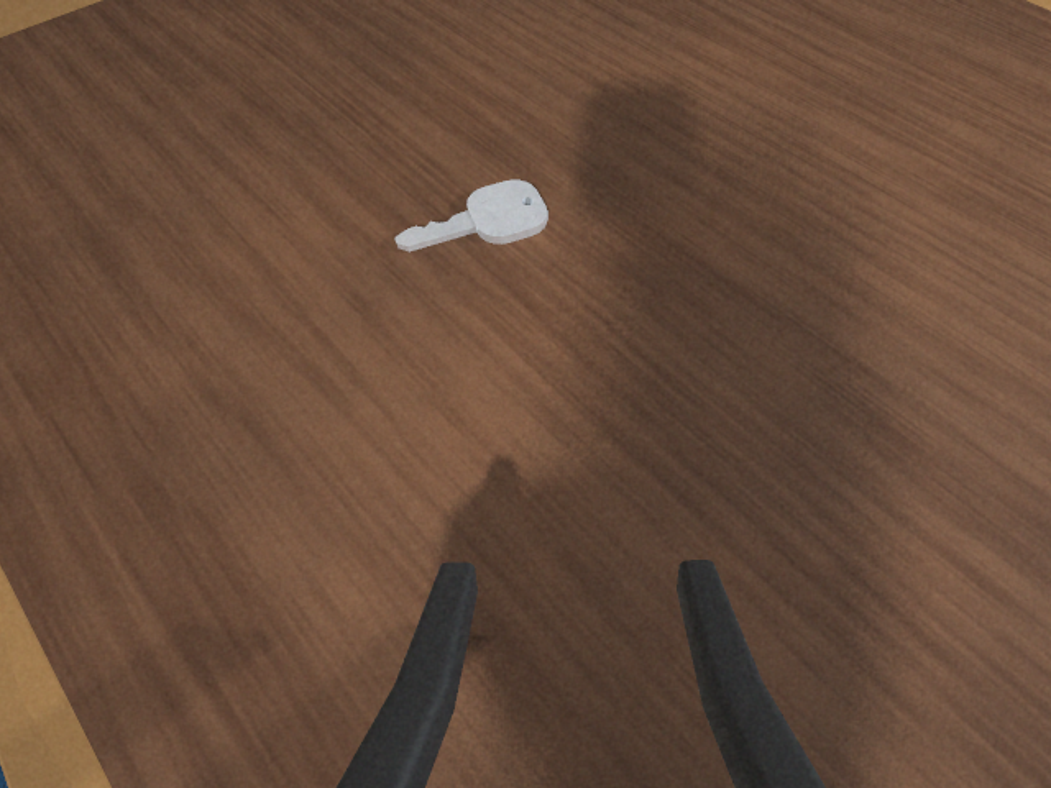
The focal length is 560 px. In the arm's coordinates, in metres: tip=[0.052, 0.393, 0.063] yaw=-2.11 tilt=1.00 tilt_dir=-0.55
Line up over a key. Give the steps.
Key: at (486, 217)
Going straight down, the gripper lands at: (574, 604)
Gap right in the image ~ -0.030 m
Gap up in the image ~ 0.129 m
Image right, in the arm's axes = (cos(yaw), sin(yaw)) = (cos(-2.11), sin(-2.11)) = (-0.513, -0.858)
Image up, in the arm's axes = (-sin(yaw), cos(yaw)) = (0.858, -0.513)
Move = gap right * image right + gap up * image up = -0.030 * (-0.513, -0.858) + 0.129 * (0.858, -0.513) = (0.126, -0.040) m
New position = tip + move = (0.052, 0.393) + (0.126, -0.040) = (0.178, 0.353) m
Distance to move = sqrt(0.126**2 + (-0.040)**2) = 0.132 m
Already lined up (within 0.02 m)? 0.132 >= 0.02, so no
